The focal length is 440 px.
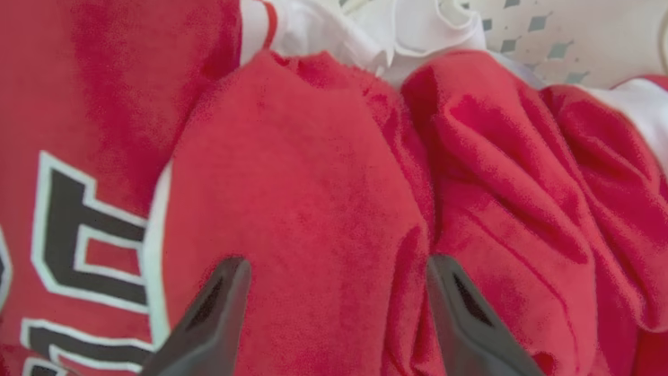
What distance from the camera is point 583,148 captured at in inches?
5.07

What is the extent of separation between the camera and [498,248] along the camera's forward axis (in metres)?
0.112

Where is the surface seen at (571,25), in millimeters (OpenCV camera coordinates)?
(85, -58, 162)

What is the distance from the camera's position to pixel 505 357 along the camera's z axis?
0.235 ft

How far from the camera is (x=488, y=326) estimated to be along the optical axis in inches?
3.20

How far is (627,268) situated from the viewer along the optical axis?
11.8 cm

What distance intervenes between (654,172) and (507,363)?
8.6 cm

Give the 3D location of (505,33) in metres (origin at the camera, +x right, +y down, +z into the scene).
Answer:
(0.069, -0.062, 0.182)

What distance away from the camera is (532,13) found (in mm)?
170

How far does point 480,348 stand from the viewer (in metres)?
0.075

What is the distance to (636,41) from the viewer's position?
0.493 ft

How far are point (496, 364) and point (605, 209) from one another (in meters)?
0.074

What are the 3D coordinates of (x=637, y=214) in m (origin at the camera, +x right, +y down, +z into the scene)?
(0.083, 0.007, 0.119)

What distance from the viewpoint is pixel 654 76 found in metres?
0.144
